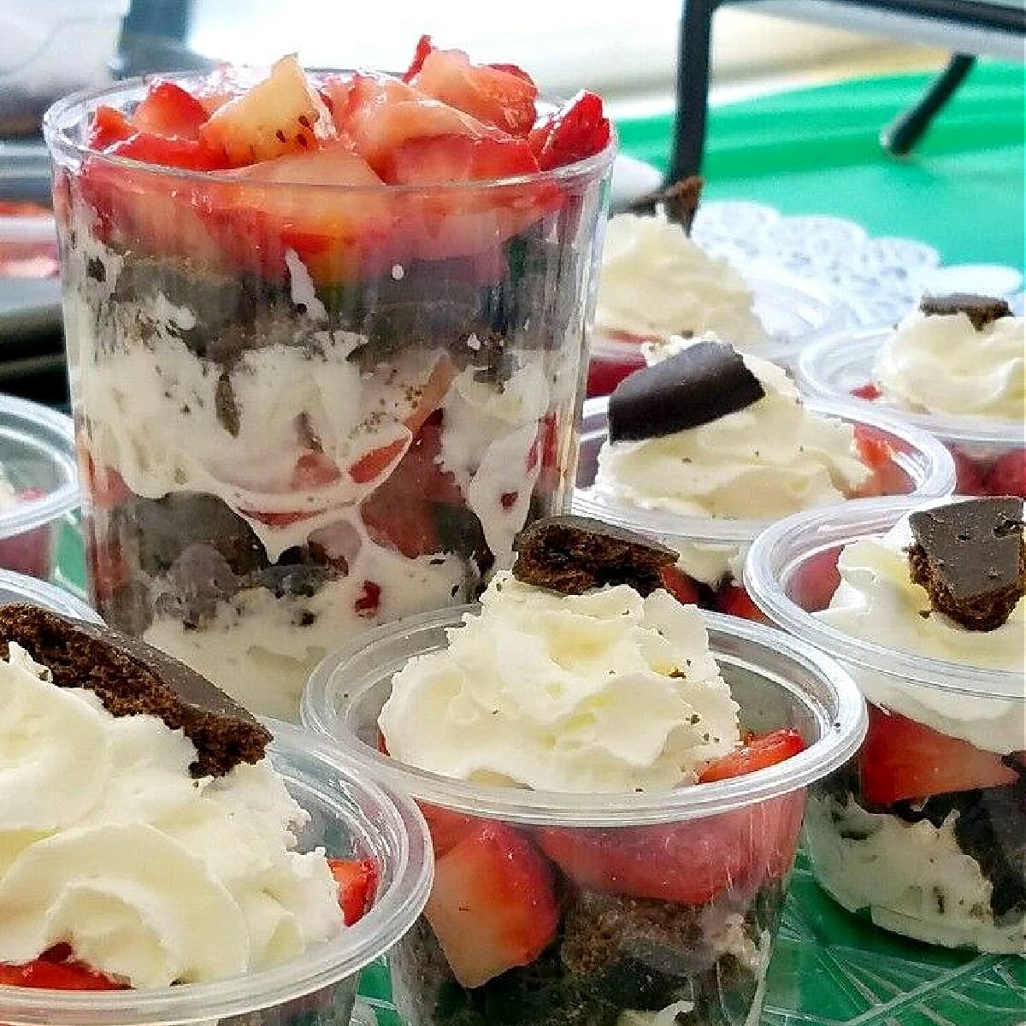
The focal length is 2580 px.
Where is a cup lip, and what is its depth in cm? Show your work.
Pixel: (236, 176)
Opposite edges: (43, 123), (601, 173)
Apparent size = sqrt((601 - 43)**2 + (173 - 123)**2) = 560 px
Actual size ~ 8.3 cm
Depth = focal length * actual size / apparent size = 2580 * 8.3 / 560 = 38.2 cm
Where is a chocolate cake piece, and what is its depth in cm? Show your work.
Pixel: (682, 392)
Opposite edges: (609, 419), (748, 369)
Apparent size = sqrt((748 - 609)**2 + (419 - 369)**2) = 148 px
Actual size ~ 2.6 cm
Depth = focal length * actual size / apparent size = 2580 * 2.6 / 148 = 45.3 cm
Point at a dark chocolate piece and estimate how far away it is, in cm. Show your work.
Pixel: (586, 555)
Opposite edges: (517, 551), (675, 561)
Apparent size = sqrt((675 - 517)**2 + (561 - 551)**2) = 158 px
Actual size ~ 2.3 cm
Depth = focal length * actual size / apparent size = 2580 * 2.3 / 158 = 37.6 cm
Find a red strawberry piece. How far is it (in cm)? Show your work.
Pixel: (657, 857)
Opposite edges: (550, 857), (751, 857)
Apparent size = 751 - 550 = 201 px
Actual size ~ 2.7 cm
Depth = focal length * actual size / apparent size = 2580 * 2.7 / 201 = 34.7 cm
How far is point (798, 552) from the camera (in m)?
0.433
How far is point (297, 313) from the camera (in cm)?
36.6
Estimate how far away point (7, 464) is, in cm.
47.0
